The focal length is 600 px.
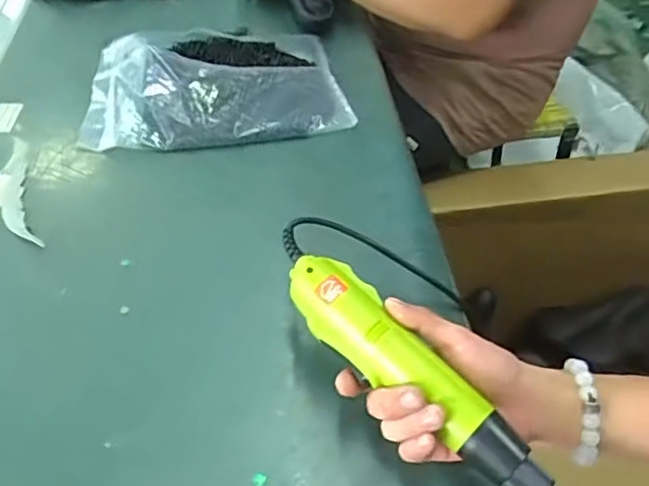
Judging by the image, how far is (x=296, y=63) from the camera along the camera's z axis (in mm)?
780

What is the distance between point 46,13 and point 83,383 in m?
0.679

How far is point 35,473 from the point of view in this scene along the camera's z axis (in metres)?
0.416

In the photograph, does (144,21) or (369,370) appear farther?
(144,21)

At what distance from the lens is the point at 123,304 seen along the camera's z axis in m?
0.518

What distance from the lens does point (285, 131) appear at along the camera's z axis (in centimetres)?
68.2

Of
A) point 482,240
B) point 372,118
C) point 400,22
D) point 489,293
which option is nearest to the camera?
point 372,118

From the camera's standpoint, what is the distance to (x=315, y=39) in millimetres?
844

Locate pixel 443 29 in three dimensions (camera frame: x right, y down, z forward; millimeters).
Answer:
(177, -319, 894)

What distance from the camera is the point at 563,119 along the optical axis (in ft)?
3.795

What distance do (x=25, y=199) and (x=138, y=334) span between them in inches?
8.26

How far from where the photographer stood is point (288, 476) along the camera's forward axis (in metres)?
0.421

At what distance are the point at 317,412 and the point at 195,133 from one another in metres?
0.350

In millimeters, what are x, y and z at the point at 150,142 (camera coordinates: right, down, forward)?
(-190, -111, 657)

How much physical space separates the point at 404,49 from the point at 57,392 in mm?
737

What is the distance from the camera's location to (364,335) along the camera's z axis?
422 millimetres

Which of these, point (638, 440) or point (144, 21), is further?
point (144, 21)

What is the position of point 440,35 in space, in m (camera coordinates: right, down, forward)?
(0.176, -0.314, 0.907)

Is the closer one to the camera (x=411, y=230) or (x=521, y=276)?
(x=411, y=230)

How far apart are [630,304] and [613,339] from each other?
8.0cm

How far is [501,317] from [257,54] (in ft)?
2.174

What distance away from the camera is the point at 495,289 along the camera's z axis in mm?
1081

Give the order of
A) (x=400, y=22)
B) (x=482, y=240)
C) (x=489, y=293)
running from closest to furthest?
(x=400, y=22) → (x=482, y=240) → (x=489, y=293)
